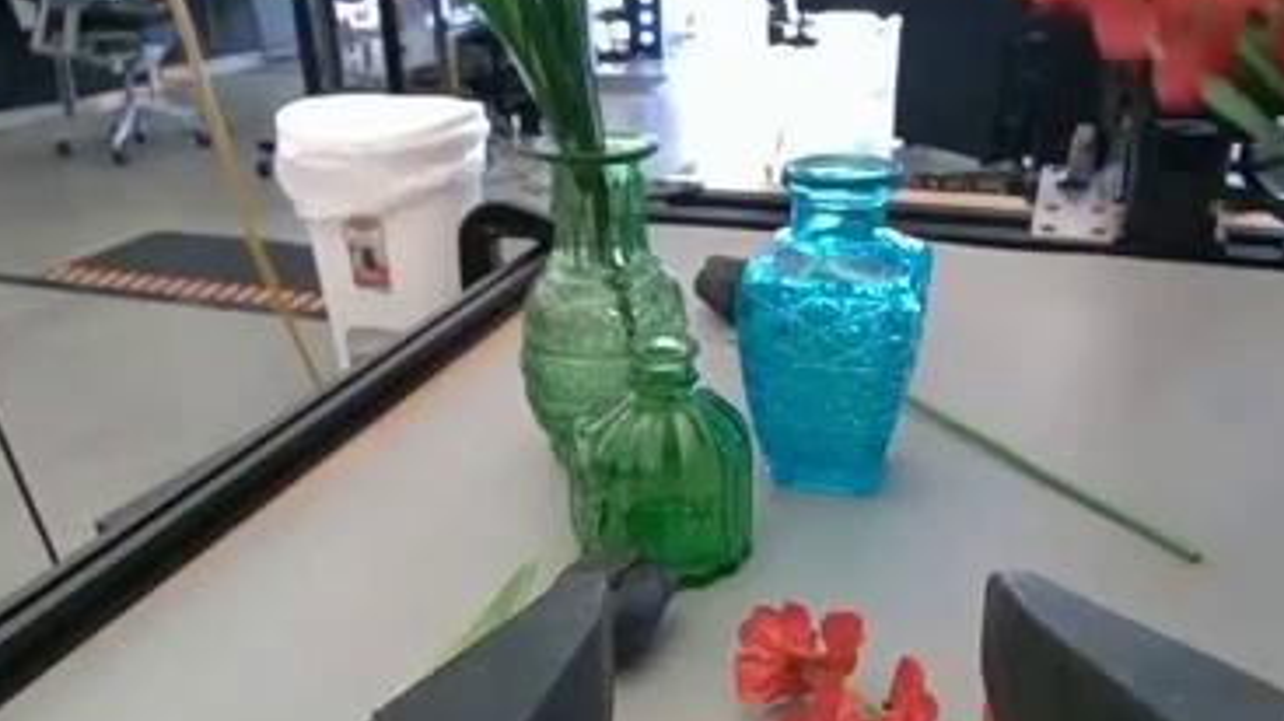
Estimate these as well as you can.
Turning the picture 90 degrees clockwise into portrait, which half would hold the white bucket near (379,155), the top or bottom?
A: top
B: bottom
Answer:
A
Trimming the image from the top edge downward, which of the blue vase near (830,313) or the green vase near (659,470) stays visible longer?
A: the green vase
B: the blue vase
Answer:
A
